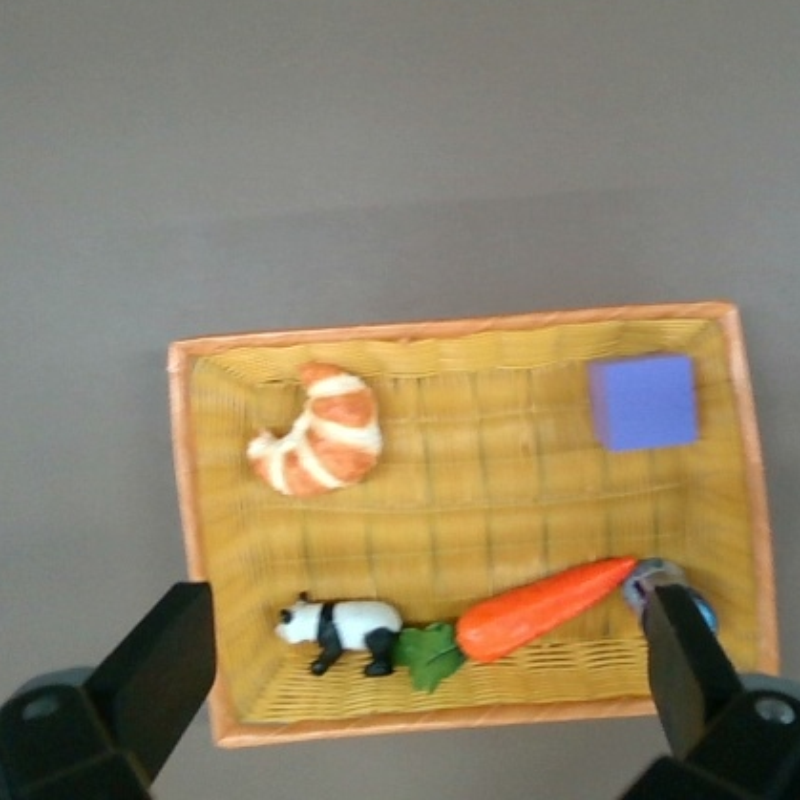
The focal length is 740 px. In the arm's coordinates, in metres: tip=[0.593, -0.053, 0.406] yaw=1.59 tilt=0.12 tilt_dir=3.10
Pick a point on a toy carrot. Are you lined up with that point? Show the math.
Toy carrot: pixel (529, 610)
Going straight down, the gripper lands at: (462, 447)
Error right in the picture ≈ 0.048 m
Error up in the picture ≈ -0.117 m
Picture right, in the arm's axes = (cos(yaw), sin(yaw)) = (cos(1.59), sin(1.59)) = (-0.019, 1.000)
Picture up, in the arm's axes = (-sin(yaw), cos(yaw)) = (-1.000, -0.019)
Move = error right × picture right + error up × picture up = 0.048 × (-0.019, 1.000) + (-0.117) × (-1.000, -0.019) = (0.116, 0.050) m
New position = tip + move = (0.593, -0.053) + (0.116, 0.050) = (0.709, -0.003) m
Distance to move = √(0.116² + 0.050²) = 0.126 m
Lined up (within 0.02 m)? 0.126 ≥ 0.02, so no
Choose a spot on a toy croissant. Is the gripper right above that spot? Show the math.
Toy croissant: pixel (329, 447)
Going straight down, the gripper lands at: (462, 447)
Error right in the picture ≈ -0.092 m
Error up in the picture ≈ 0.007 m
Picture right, in the arm's axes = (cos(yaw), sin(yaw)) = (cos(1.59), sin(1.59)) = (-0.019, 1.000)
Picture up, in the arm's axes = (-sin(yaw), cos(yaw)) = (-1.000, -0.019)
Move = error right × picture right + error up × picture up = -0.092 × (-0.019, 1.000) + 0.007 × (-1.000, -0.019) = (-0.005, -0.092) m
New position = tip + move = (0.593, -0.053) + (-0.005, -0.092) = (0.588, -0.145) m
Distance to move = √((-0.005)² + (-0.092)²) = 0.092 m
Lined up (within 0.02 m)? 0.092 ≥ 0.02, so no
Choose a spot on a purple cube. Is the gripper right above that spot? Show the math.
Purple cube: pixel (644, 398)
Going straight down, the gripper lands at: (462, 447)
Error right in the picture ≈ 0.127 m
Error up in the picture ≈ 0.038 m
Picture right, in the arm's axes = (cos(yaw), sin(yaw)) = (cos(1.59), sin(1.59)) = (-0.019, 1.000)
Picture up, in the arm's axes = (-sin(yaw), cos(yaw)) = (-1.000, -0.019)
Move = error right × picture right + error up × picture up = 0.127 × (-0.019, 1.000) + 0.038 × (-1.000, -0.019) = (-0.040, 0.126) m
New position = tip + move = (0.593, -0.053) + (-0.040, 0.126) = (0.553, 0.073) m
Distance to move = √((-0.040)² + 0.126²) = 0.132 m
Lined up (within 0.02 m)? 0.132 ≥ 0.02, so no
